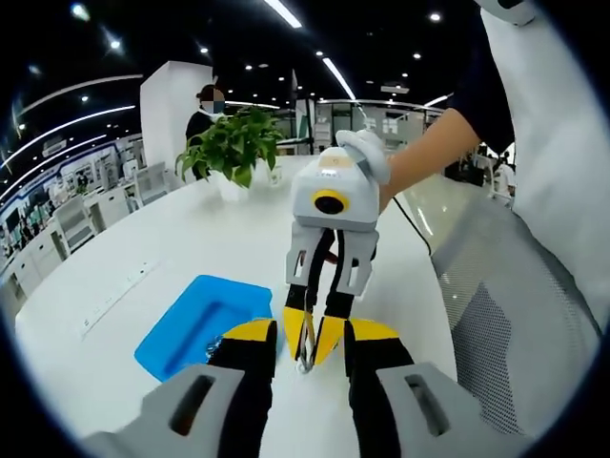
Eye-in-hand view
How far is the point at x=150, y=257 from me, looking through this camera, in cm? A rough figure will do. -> 39 cm
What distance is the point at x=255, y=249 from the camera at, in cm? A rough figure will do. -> 42 cm
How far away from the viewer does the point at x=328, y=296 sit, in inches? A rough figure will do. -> 7 in
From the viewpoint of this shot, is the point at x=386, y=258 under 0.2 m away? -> no
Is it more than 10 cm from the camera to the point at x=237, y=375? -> no
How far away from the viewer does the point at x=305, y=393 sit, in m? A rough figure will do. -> 0.16 m
